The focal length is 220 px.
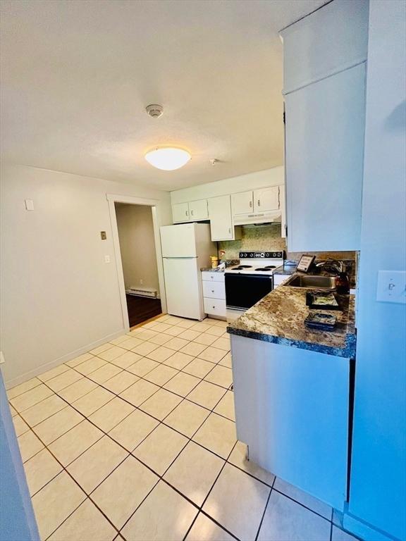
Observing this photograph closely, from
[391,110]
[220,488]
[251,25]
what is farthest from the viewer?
[220,488]

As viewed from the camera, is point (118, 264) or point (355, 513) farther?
point (118, 264)

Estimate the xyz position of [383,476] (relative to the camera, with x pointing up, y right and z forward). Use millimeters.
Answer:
(-866, 760, 934)

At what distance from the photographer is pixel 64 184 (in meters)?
2.73

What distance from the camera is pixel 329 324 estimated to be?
1.11 m

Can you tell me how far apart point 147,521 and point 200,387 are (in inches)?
40.3

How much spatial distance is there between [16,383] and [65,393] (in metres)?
0.66

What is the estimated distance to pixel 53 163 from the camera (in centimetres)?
241

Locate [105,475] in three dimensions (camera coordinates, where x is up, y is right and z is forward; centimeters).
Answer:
(-128, -61, 138)

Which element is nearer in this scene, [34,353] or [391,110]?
[391,110]

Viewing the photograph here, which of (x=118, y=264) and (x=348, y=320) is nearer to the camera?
(x=348, y=320)

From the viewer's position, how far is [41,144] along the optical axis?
6.40ft

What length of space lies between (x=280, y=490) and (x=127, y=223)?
216 inches

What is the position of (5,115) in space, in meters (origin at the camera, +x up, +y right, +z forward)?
(1.04, -1.32, 1.49)

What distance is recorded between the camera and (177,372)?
7.79ft

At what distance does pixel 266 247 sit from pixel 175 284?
1.66 m

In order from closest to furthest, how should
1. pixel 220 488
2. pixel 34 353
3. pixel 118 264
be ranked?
pixel 220 488, pixel 34 353, pixel 118 264

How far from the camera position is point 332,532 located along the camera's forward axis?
1047mm

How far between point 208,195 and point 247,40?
264cm

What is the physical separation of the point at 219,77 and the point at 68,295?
2.74 m

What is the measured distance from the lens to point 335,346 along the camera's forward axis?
3.12ft

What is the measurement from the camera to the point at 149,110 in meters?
1.51

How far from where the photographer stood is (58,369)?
2633mm
